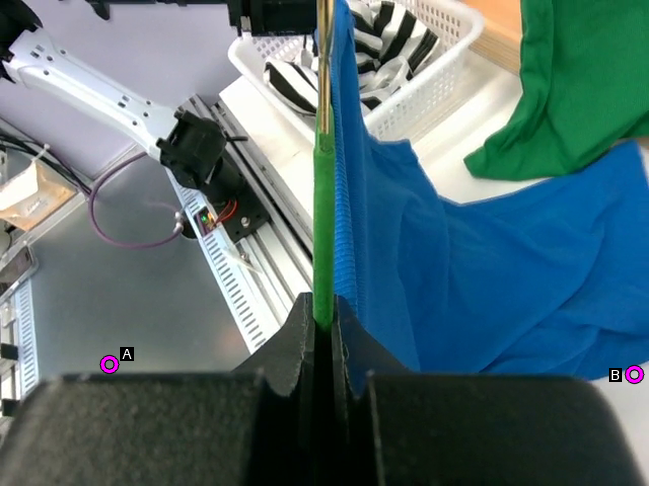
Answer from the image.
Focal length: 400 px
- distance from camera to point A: 589 millimeters
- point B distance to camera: 354 millimeters
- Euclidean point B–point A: 650 millimeters
